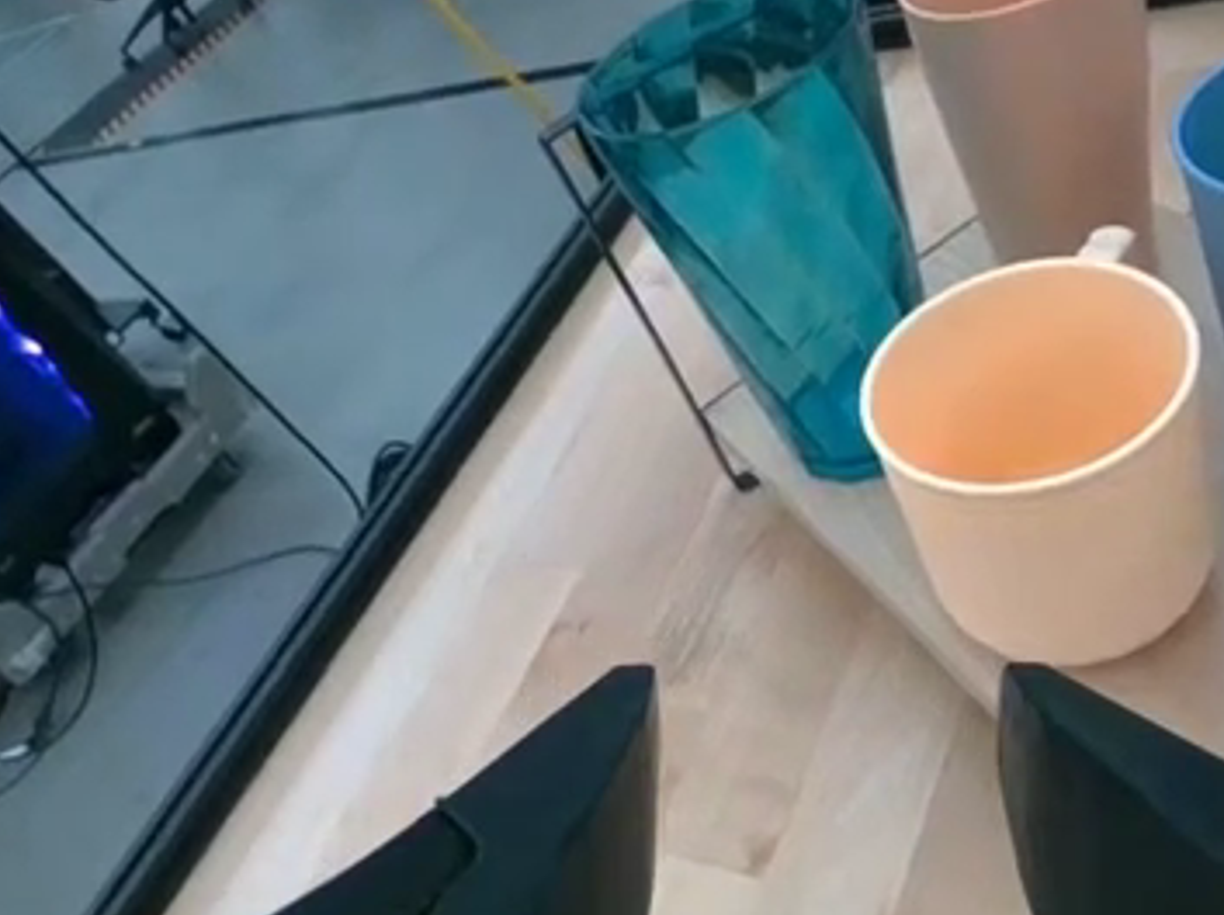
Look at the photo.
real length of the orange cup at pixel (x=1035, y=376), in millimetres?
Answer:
111 mm.
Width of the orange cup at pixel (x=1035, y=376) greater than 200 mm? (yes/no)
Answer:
No.
